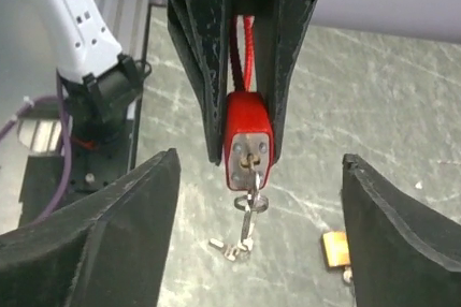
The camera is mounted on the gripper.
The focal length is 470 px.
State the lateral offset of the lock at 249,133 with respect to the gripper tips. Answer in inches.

0.2 to the left

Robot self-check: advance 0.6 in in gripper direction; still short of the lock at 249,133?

Yes.

